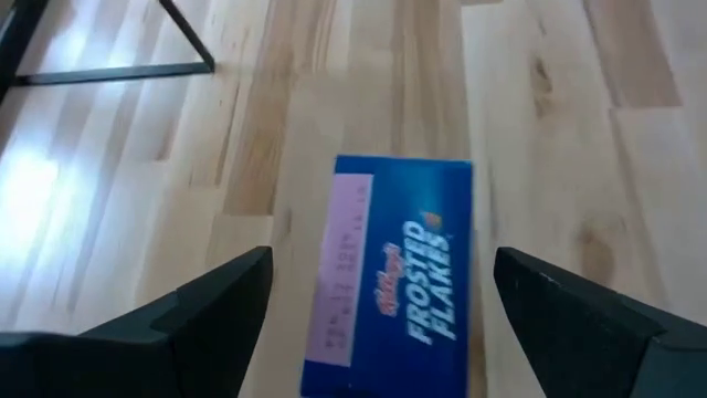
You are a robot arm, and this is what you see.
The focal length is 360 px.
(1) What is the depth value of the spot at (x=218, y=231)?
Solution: About 9.7 in
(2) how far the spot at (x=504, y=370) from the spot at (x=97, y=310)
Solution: About 10.2 in
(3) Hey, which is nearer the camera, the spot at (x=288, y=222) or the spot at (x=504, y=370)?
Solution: The spot at (x=504, y=370)
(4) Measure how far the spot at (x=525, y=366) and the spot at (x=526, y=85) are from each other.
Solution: About 7.2 in
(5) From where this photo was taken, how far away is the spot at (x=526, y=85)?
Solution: About 9.8 in
